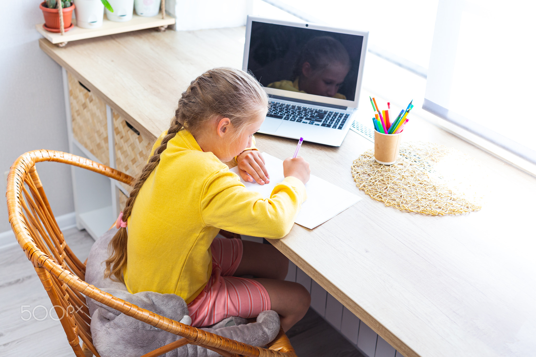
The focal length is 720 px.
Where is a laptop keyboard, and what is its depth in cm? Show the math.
Pixel: (307, 115)
Opposite edges: (269, 109), (345, 121)
Size in the image = √((345 - 269)² + (121 - 109)²) = 77 px
Real size ≈ 23.9 cm
Distance from the camera = focal length · real size / size in the image = 720 · 23.9 / 77 = 223.5 cm
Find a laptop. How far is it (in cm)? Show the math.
Pixel: (307, 77)
Opposite edges: (265, 18), (344, 136)
Size in the image = √((344 - 265)² + (136 - 18)²) = 142 px
Real size ≈ 44.0 cm
Distance from the camera = focal length · real size / size in the image = 720 · 44.0 / 142 = 223.1 cm
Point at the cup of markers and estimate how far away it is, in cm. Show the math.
Pixel: (388, 132)
Opposite edges: (385, 164), (390, 103)
Size in the image = √((390 - 385)² + (164 - 103)²) = 61 px
Real size ≈ 17.2 cm
Distance from the camera = focal length · real size / size in the image = 720 · 17.2 / 61 = 203.0 cm
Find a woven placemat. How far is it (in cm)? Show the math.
Pixel: (421, 180)
Opposite edges: (351, 172), (475, 185)
Size in the image = √((475 - 351)² + (185 - 172)²) = 125 px
Real size ≈ 34.5 cm
Distance from the camera = focal length · real size / size in the image = 720 · 34.5 / 125 = 198.7 cm
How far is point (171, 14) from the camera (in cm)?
293.0
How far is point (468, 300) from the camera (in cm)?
165.0
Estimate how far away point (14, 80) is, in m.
2.663
